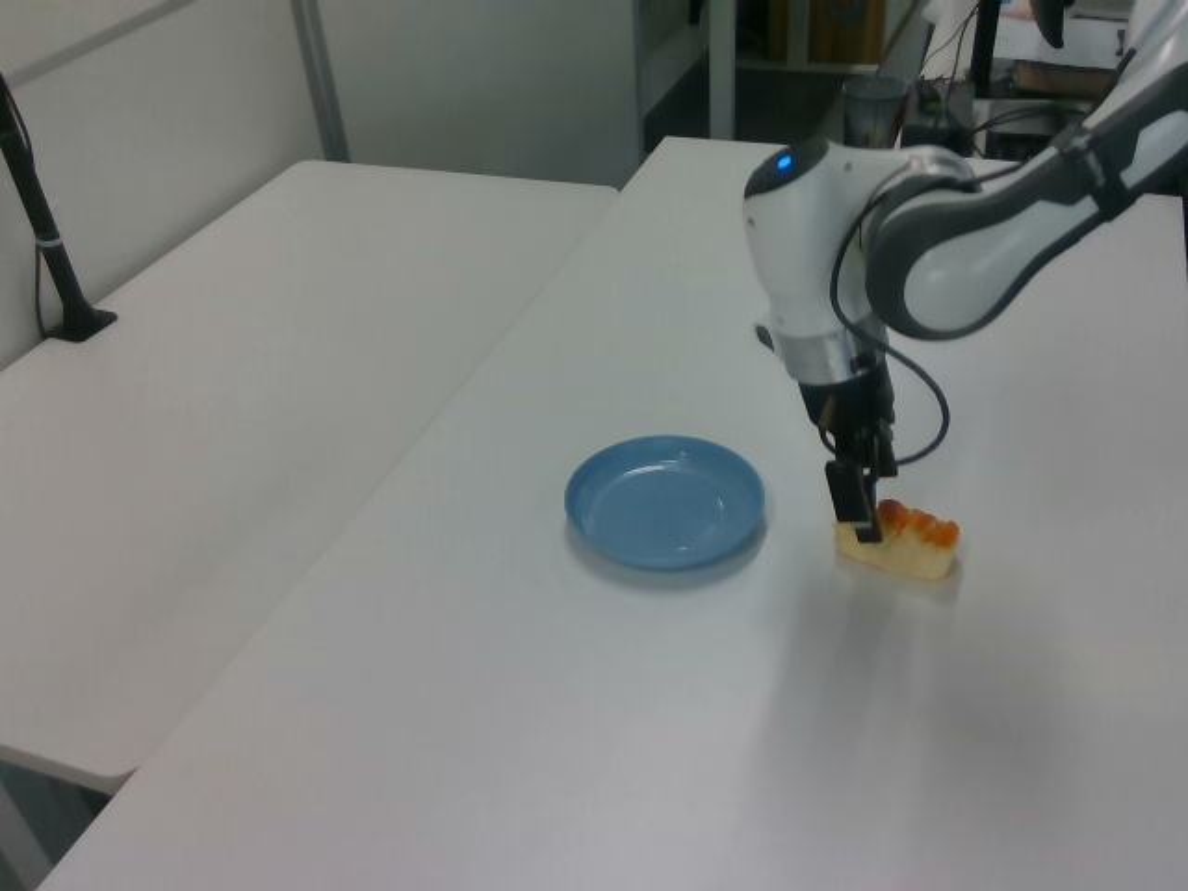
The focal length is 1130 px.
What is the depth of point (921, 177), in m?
0.82
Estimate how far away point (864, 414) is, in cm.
93.8
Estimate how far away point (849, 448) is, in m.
0.96
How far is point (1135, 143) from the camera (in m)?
0.73
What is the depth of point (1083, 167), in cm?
73.8
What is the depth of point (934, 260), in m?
0.76
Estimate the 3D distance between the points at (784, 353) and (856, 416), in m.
0.08
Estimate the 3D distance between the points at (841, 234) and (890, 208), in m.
0.05
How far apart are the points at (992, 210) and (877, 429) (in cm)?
28.2
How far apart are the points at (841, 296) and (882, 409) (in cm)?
11.9
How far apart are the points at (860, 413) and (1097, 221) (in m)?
0.25
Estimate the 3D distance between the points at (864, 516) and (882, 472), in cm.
12.7
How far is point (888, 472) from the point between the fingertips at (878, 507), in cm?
4.4
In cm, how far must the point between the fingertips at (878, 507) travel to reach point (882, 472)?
4.4
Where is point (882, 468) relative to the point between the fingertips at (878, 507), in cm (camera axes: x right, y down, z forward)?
1.0, -3.5, 2.6
